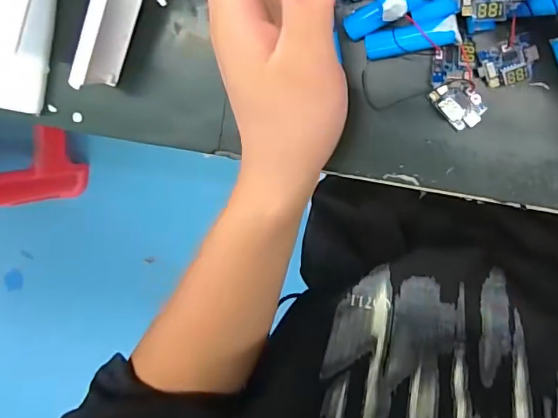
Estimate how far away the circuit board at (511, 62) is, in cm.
25.3
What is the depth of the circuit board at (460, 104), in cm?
26.1
